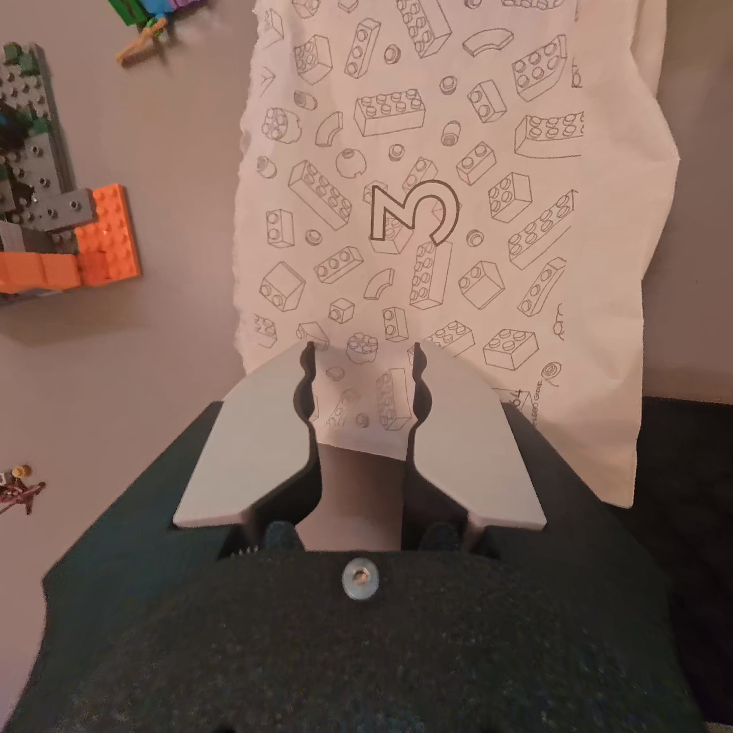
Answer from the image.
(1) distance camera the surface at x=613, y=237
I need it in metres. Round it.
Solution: approximately 0.10 m
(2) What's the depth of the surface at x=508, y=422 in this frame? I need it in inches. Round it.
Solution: approximately 3 in
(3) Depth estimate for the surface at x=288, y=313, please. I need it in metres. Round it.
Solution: approximately 0.15 m
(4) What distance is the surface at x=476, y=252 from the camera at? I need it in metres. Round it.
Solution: approximately 0.12 m
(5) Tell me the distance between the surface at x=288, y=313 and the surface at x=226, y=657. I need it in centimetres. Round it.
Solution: approximately 12 cm
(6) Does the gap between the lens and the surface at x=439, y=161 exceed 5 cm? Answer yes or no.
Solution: yes
